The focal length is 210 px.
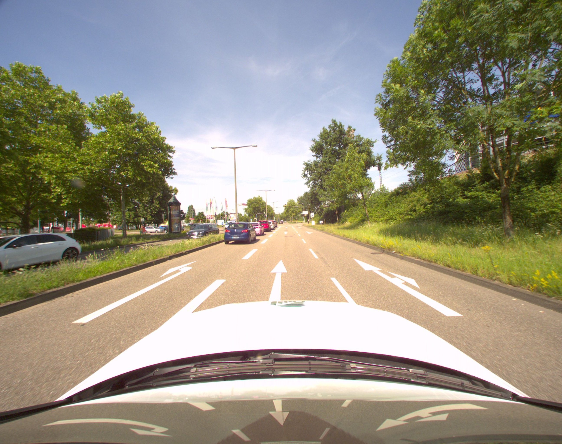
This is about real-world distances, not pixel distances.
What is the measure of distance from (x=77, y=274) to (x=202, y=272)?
2806mm

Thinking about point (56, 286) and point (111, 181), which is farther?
point (111, 181)

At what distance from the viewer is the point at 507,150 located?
8.22m

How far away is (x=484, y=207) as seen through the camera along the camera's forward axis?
12.8m

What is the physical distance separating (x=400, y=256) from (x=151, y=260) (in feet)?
30.0

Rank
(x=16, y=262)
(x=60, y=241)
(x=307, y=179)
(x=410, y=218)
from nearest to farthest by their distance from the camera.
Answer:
1. (x=16, y=262)
2. (x=60, y=241)
3. (x=410, y=218)
4. (x=307, y=179)

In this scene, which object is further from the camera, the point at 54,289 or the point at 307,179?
the point at 307,179

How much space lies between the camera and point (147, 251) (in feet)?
26.9

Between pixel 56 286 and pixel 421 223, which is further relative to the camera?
pixel 421 223

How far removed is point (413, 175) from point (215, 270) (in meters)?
11.1

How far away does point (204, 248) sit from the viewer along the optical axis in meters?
11.9

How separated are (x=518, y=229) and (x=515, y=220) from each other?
92cm

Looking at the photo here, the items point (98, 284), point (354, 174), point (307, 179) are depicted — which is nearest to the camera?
point (98, 284)

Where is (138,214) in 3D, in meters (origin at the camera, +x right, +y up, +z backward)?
(-47.26, 2.11, -67.69)

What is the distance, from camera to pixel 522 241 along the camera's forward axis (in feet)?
24.1

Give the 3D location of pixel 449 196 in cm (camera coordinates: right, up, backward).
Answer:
(1287, 188, -1641)

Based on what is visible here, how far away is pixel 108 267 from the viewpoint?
5.97 m

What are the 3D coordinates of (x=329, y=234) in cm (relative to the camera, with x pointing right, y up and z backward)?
(460, -136, -2190)

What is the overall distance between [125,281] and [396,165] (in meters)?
10.6

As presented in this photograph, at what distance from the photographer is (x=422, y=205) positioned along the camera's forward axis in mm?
18527

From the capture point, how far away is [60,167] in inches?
586

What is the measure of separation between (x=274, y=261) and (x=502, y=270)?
605 centimetres

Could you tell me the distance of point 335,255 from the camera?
899 cm
